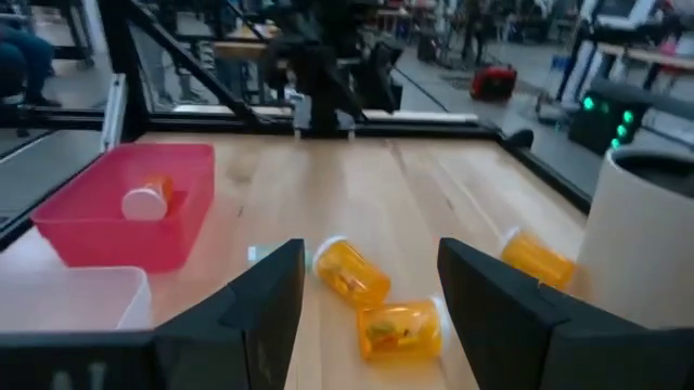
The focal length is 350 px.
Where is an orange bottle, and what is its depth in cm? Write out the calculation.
Position in the image: (343, 269)
Endpoints: (335, 290), (365, 259)
Apparent size = √((365 - 335)² + (290 - 259)²) = 43 px
Real size ≈ 4.1 cm
Depth = focal length × real size / apparent size = 350 × 4.1 / 43 = 33.4 cm
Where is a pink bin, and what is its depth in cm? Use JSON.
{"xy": [98, 239], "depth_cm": 31.8}
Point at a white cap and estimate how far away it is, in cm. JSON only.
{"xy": [143, 205], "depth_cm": 39.9}
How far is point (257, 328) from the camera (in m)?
0.064
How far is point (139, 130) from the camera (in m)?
0.676
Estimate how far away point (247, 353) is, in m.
0.060
